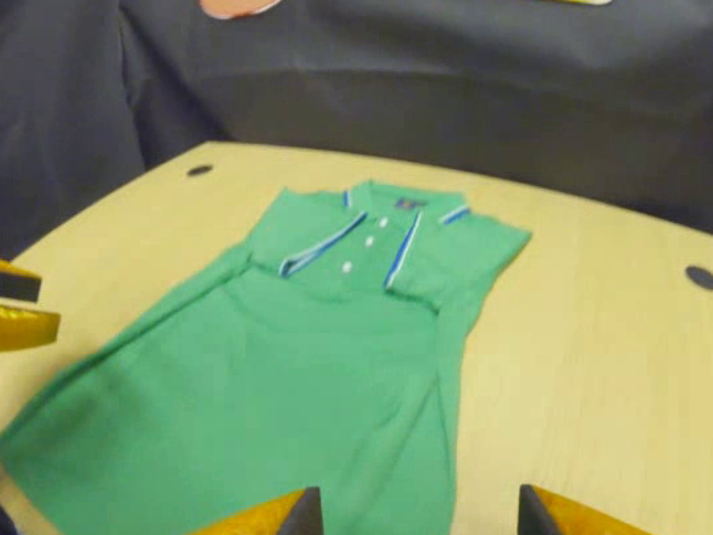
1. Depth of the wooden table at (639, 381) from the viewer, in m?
0.29 metres
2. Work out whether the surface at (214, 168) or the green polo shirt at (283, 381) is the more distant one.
The surface at (214, 168)
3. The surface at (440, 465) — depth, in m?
0.25 metres
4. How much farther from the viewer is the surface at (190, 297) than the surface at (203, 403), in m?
0.11 metres
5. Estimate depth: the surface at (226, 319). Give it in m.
0.40 metres
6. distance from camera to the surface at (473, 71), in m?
0.56 metres
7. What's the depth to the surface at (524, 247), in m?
0.48 metres
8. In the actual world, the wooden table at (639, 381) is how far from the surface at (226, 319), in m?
0.39 metres
